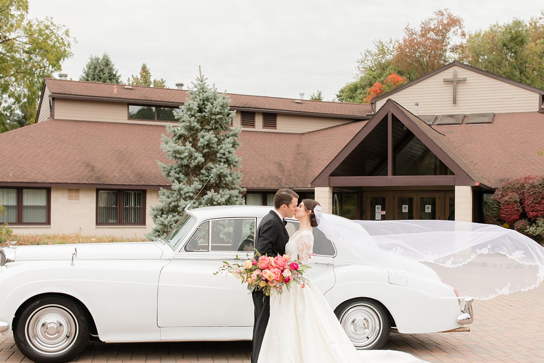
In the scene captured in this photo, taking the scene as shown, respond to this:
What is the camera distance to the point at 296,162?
29173 mm

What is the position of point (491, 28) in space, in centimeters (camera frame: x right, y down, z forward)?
(1945, -1358, 5344)

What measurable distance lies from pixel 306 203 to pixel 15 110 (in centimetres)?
5126

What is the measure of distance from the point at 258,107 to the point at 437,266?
85.0ft

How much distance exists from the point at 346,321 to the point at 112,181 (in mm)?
19549

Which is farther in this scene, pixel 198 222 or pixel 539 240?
pixel 539 240

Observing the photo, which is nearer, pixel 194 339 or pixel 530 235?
pixel 194 339

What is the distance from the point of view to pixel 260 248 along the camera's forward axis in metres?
6.40

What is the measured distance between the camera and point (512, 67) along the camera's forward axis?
51116 mm

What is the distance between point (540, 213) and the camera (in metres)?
21.5

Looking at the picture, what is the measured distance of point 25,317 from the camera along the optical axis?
676cm

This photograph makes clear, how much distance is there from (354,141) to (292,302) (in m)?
15.1

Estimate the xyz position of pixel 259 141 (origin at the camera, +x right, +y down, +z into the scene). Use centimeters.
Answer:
(-65, -205, 3122)

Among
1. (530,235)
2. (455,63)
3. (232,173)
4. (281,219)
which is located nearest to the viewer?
(281,219)

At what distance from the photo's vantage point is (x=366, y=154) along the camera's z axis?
72.4 ft

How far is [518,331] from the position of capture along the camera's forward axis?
897 cm

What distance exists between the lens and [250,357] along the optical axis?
730 centimetres

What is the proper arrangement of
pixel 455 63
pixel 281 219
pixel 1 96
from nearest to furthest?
pixel 281 219
pixel 455 63
pixel 1 96

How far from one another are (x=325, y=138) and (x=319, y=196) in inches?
404

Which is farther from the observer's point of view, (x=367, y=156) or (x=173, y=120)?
(x=173, y=120)

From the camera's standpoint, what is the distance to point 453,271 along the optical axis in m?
7.34

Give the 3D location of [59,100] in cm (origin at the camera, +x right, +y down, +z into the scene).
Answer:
(-1019, -388, 2945)

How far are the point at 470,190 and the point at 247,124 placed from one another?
15.6 m
